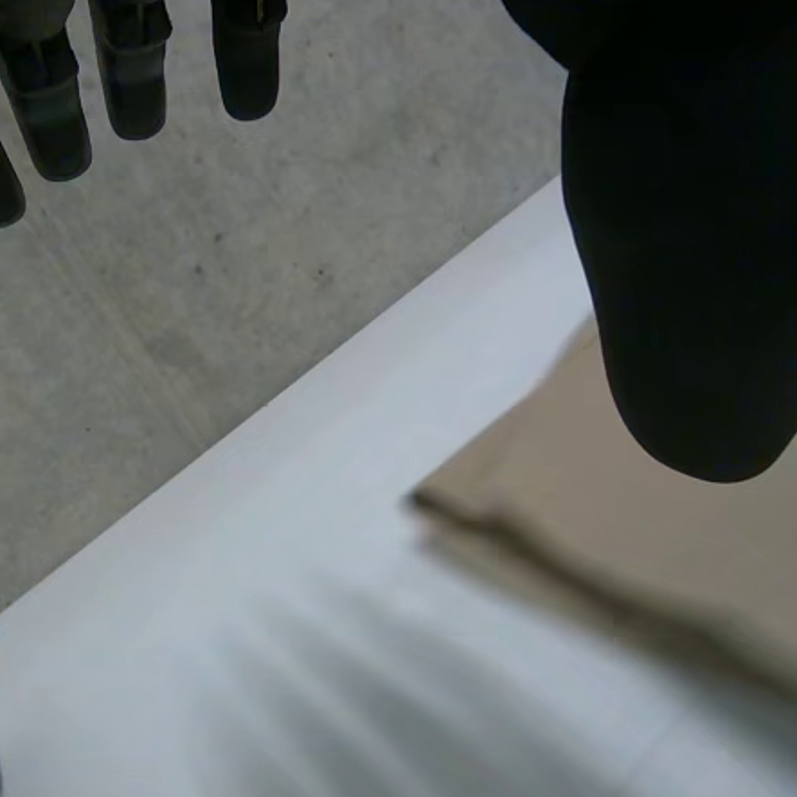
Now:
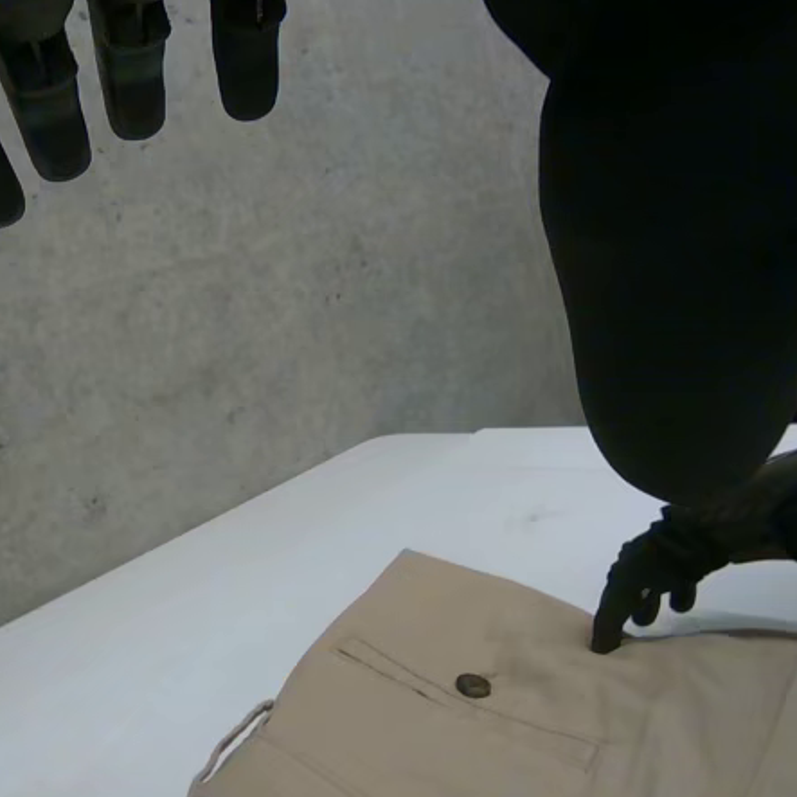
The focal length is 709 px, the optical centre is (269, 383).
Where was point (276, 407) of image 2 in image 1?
[480, 137]
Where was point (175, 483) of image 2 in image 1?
[394, 239]
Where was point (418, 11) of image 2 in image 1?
out of view
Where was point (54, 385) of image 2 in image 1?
[251, 165]
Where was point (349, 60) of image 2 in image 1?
out of view
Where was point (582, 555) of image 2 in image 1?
out of view
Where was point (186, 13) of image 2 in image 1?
out of view
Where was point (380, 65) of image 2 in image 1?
out of view
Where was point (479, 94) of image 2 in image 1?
out of view
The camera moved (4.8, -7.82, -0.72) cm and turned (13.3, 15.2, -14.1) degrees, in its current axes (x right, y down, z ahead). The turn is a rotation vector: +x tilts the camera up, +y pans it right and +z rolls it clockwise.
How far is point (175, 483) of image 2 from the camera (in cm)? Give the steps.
In image 1: (394, 239)
Lens distortion: small
Without the rotation = (394, 239) rotated by (-13.3, -15.2, 14.1) degrees = (215, 416)
Disparity in y = 416 - 483 = -67 px
Pixels from centre = 416 - 383 = 33 px
Depth = (focal length * move down - pixels from centre * move ahead) / disparity = (709 * (-7.82) - 33 * (-0.72)) / (-67) = (-5544.38 - (-23.76)) / (-67) = -5520.62 / (-67) = 82.4 cm
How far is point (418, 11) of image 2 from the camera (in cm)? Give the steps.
In image 1: out of view, so can't triangulate
Depth ~ 114.7 cm
